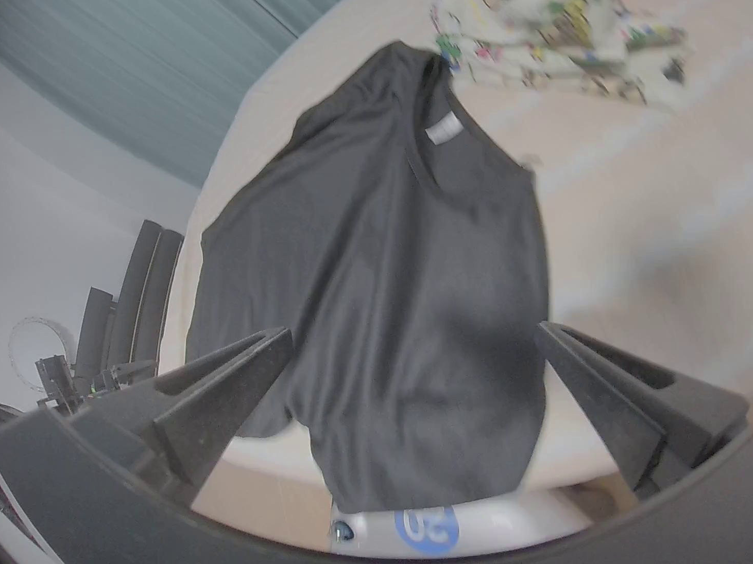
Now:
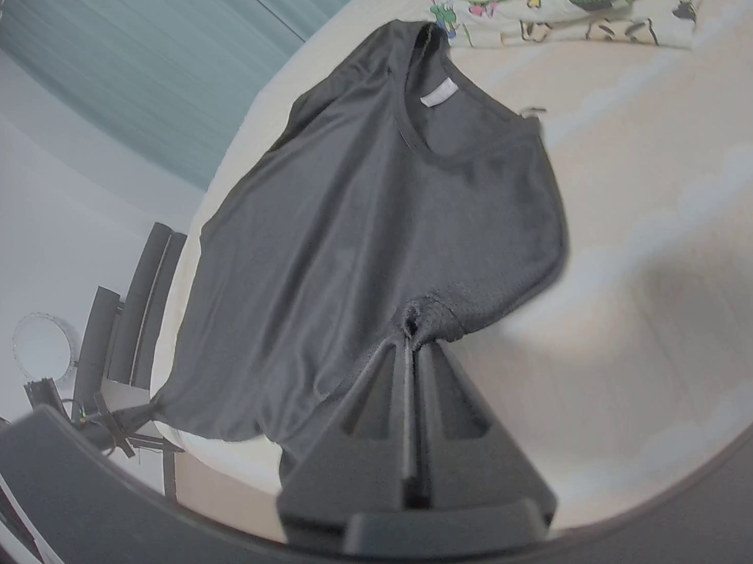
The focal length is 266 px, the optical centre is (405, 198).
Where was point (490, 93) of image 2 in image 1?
[491, 136]
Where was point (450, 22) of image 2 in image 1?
[454, 56]
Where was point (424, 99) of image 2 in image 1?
[430, 133]
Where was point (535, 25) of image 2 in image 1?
[537, 74]
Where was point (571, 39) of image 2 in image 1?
[568, 90]
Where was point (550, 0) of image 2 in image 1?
[552, 54]
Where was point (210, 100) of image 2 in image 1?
[200, 96]
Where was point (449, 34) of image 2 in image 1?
[452, 65]
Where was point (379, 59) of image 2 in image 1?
[382, 81]
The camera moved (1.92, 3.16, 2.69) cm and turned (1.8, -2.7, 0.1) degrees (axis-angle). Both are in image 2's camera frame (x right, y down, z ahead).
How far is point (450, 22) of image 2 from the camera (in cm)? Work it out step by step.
Match in image 1: (454, 56)
Lens distortion: too large to triangulate
Depth by eye ≈ 21.8 cm
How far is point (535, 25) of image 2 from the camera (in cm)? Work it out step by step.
Match in image 1: (537, 74)
Lens distortion: too large to triangulate
Depth by eye ≈ 16.4 cm
